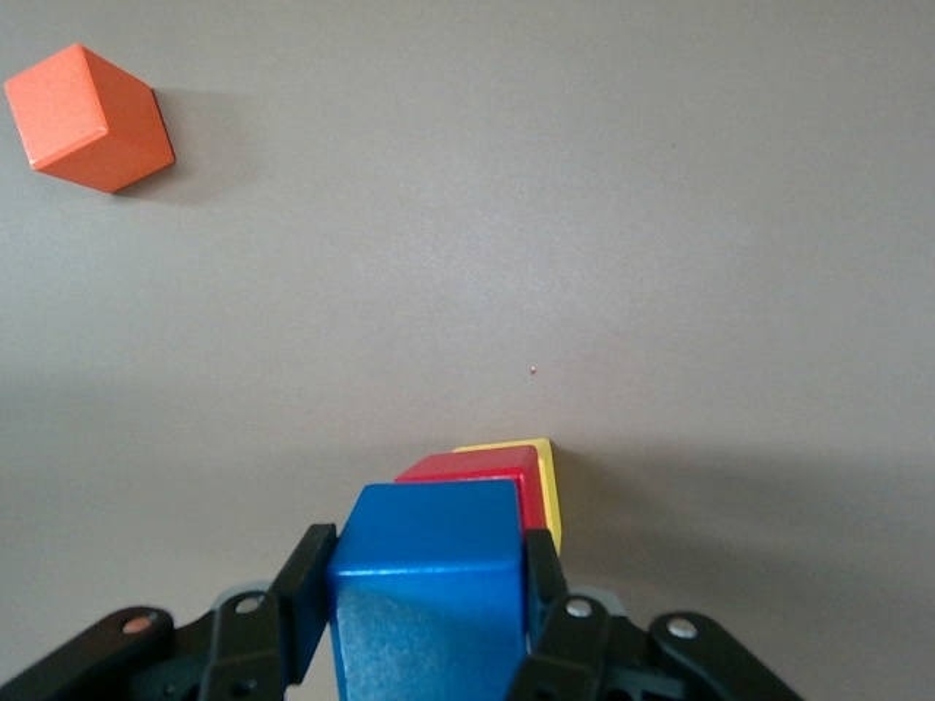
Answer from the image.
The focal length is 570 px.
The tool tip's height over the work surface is 0.13 meters.
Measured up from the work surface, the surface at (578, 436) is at 0.00 meters.
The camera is 0.29 meters above the work surface.
